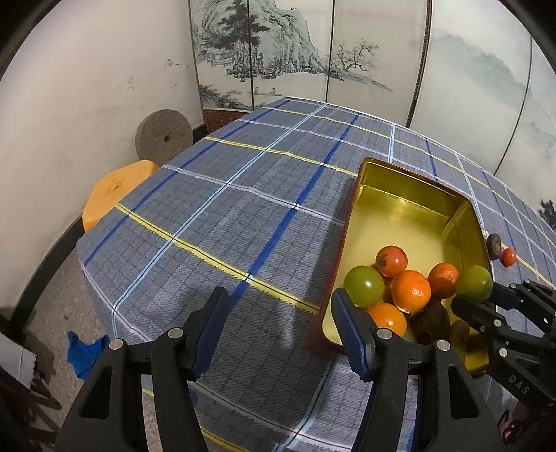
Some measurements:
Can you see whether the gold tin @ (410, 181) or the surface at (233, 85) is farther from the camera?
The farther one is the surface at (233, 85).
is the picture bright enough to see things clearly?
yes, bright and fairly clear
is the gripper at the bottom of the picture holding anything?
no, its two black jaws are open with nothing between them.
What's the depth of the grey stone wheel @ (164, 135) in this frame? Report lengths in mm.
It's about 1226 millimetres away.
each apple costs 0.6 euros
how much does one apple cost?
one apple costs 0.6 euros.
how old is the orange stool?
can't tell from the photo
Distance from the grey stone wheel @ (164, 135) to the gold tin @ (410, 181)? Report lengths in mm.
It comes to 1523 millimetres.
